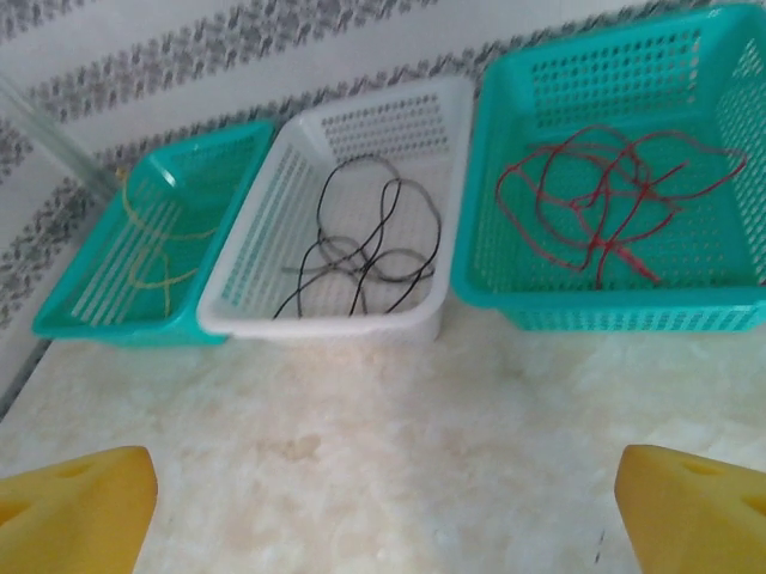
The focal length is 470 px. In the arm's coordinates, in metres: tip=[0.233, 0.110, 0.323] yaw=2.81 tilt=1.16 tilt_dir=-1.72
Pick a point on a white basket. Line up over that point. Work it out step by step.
White basket: pixel (323, 321)
Going straight down, the gripper lands: below the picture
Offset right in the picture ≈ -0.137 m
Offset up in the picture ≈ 0.204 m
Picture right, in the arm's axes = (cos(yaw), sin(yaw)) = (cos(2.81), sin(2.81)) = (-0.946, 0.326)
Picture up, in the arm's axes = (-sin(yaw), cos(yaw)) = (-0.326, -0.946)
Move = offset right · picture right + offset up · picture up = -0.137 · (-0.946, 0.326) + 0.204 · (-0.326, -0.946) = (0.063, -0.238) m
Target = tip + move = (0.233, 0.110) + (0.063, -0.238) = (0.296, -0.128) m
Length of the move = √(0.063² + (-0.238)²) = 0.246 m
Lined up before the move (within 0.02 m)? 0.246 ≥ 0.02, so no
